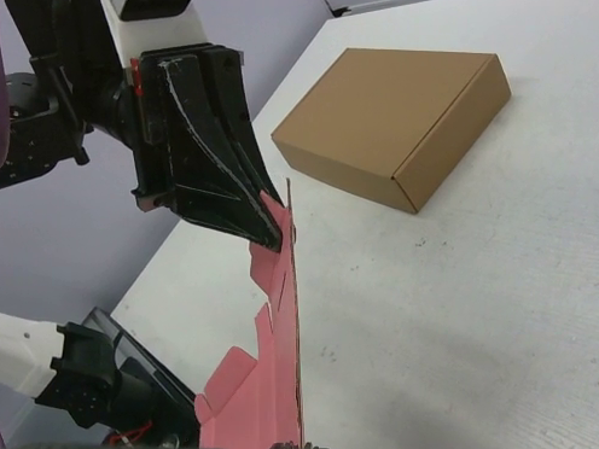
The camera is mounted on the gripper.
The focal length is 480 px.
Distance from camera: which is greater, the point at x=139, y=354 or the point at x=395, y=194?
The point at x=139, y=354.

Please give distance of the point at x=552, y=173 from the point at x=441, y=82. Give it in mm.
127 millimetres.

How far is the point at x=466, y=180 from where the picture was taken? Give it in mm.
431 millimetres.

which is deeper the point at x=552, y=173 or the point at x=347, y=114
The point at x=347, y=114.

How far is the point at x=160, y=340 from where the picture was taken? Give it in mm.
576 millimetres.

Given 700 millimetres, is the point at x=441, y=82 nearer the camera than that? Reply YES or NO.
YES.

